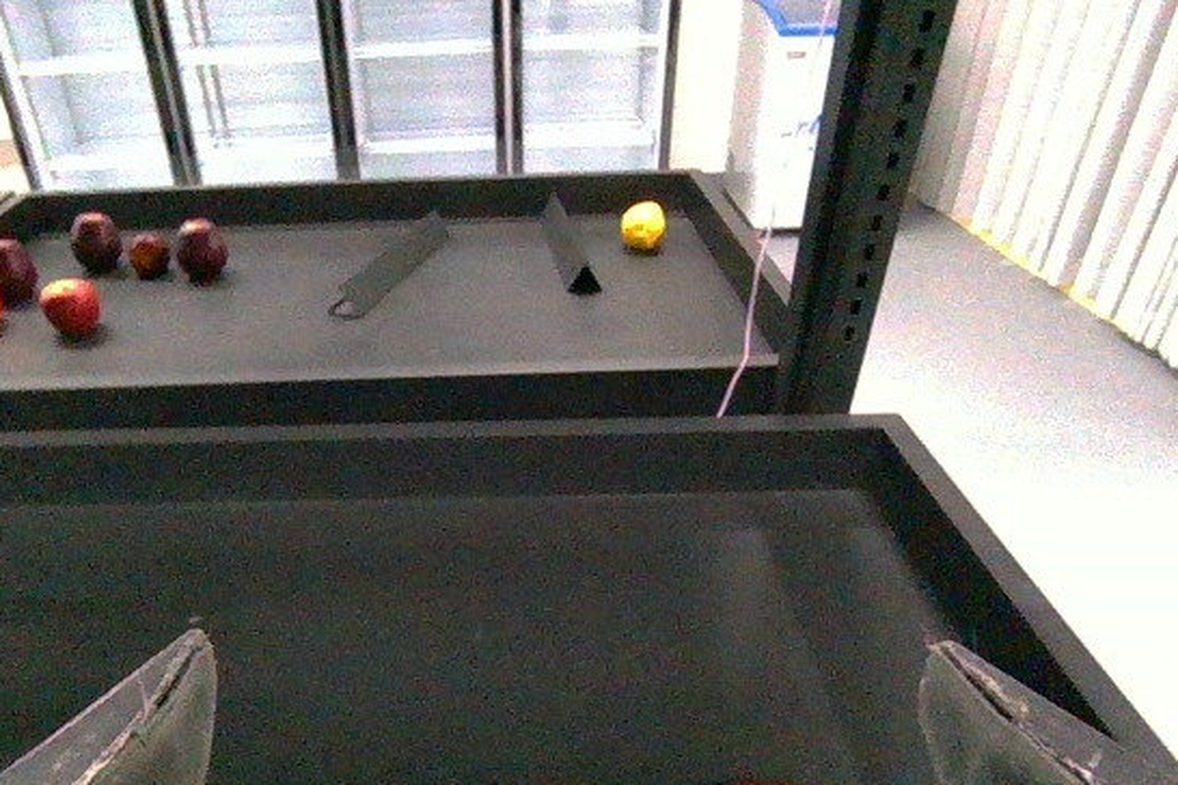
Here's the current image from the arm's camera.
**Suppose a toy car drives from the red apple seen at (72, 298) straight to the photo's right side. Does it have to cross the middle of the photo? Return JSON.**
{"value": "yes"}

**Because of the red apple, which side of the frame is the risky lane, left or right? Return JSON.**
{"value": "left"}

